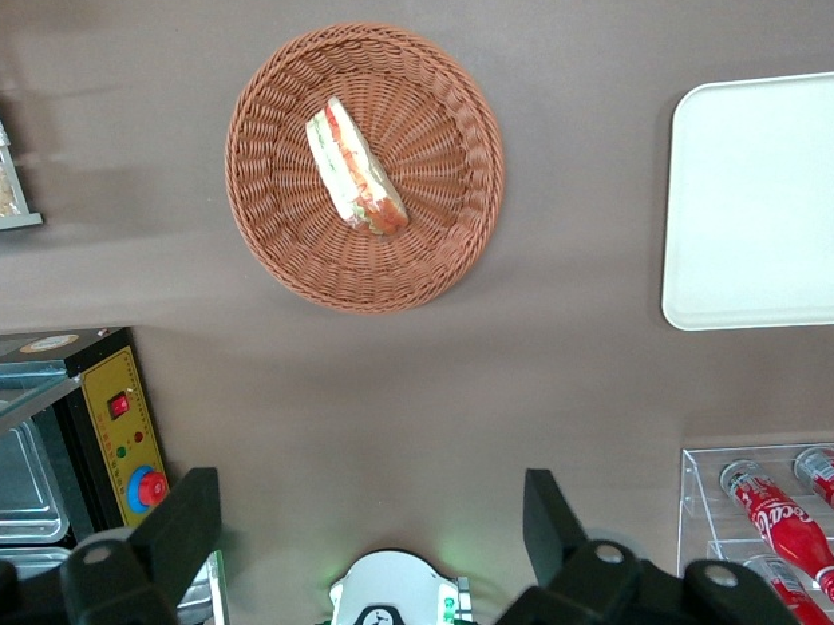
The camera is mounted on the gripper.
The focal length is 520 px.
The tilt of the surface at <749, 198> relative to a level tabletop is 0 deg.
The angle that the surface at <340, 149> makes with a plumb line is 50 deg.
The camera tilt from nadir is 18 deg.
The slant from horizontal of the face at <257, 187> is 59 deg.
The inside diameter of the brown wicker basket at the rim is 276 mm.
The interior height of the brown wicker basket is 47 mm.
